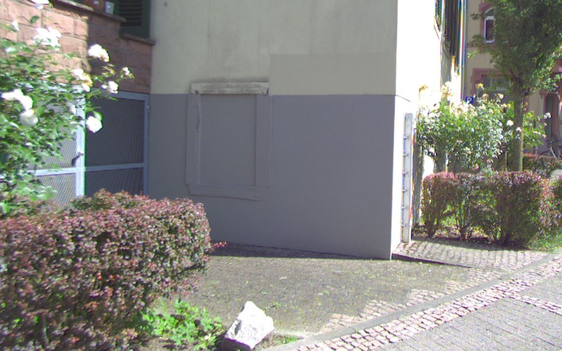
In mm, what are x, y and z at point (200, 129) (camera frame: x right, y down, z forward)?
(-932, -526, 6258)

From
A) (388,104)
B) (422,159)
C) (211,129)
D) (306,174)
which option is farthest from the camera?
(422,159)

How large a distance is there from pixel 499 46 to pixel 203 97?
289 inches

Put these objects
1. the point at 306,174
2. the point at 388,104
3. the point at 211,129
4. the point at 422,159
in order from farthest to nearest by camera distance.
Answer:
the point at 422,159
the point at 211,129
the point at 306,174
the point at 388,104

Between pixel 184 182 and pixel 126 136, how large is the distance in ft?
2.93

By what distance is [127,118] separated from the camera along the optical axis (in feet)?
21.3

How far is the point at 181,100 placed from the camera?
250 inches

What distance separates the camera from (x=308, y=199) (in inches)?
229

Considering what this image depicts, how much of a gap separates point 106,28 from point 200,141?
5.04 ft

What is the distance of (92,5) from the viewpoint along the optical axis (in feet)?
18.4

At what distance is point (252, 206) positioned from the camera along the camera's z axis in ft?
19.9

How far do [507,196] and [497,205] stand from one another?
0.16 m

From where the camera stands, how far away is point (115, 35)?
19.3ft

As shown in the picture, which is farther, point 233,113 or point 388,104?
point 233,113

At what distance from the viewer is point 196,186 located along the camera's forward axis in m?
6.32

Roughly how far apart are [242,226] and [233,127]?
1.10m

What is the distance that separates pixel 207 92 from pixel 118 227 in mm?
1896

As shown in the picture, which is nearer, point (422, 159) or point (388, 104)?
point (388, 104)

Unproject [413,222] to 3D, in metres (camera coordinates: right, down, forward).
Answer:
(1.78, 0.61, 6.84)

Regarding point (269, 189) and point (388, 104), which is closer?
point (388, 104)

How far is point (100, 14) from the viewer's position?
5.61m

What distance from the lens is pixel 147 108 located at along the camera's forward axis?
21.1ft

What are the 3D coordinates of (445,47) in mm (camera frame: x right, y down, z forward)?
(3340, -2498, 10088)
